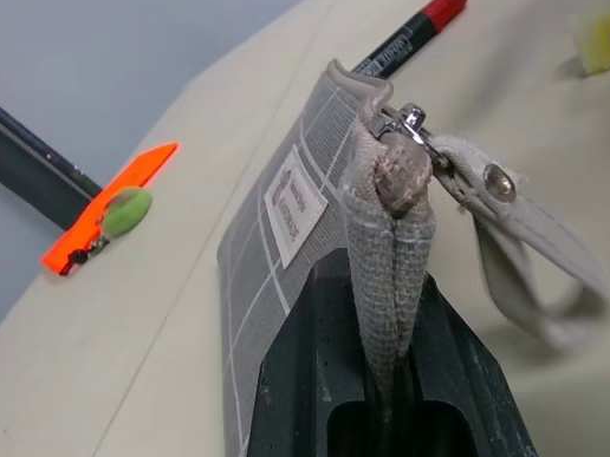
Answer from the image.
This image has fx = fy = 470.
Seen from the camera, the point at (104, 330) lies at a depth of 0.348 metres.
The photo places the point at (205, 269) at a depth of 0.306 metres.
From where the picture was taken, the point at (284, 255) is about 0.164 metres away.
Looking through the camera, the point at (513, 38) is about 0.239 metres away.
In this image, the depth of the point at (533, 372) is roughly 0.117 metres.
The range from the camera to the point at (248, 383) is 0.164 metres.
